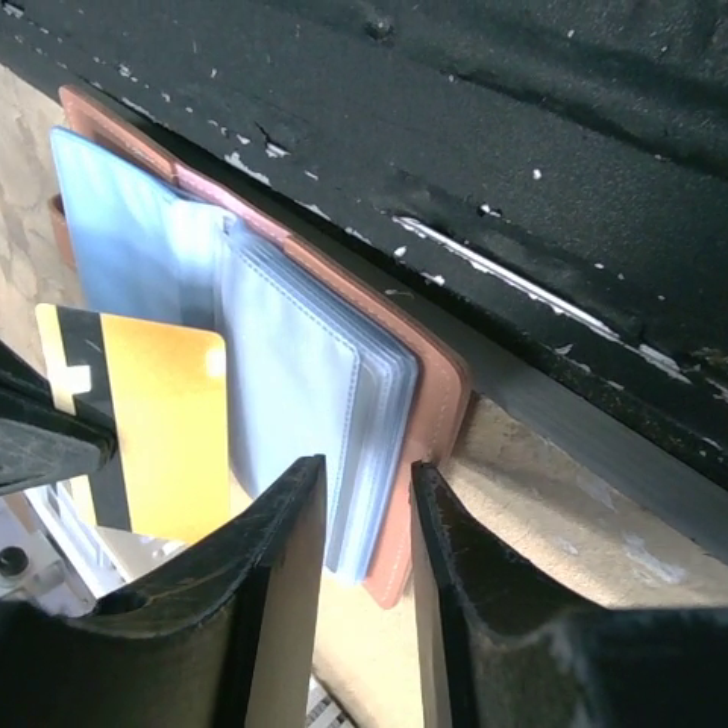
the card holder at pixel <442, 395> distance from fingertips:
2.7 centimetres
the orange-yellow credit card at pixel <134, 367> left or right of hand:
left
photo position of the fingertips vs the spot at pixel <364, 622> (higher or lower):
higher
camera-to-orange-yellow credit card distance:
18.4 centimetres
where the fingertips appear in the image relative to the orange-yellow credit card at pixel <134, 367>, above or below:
below
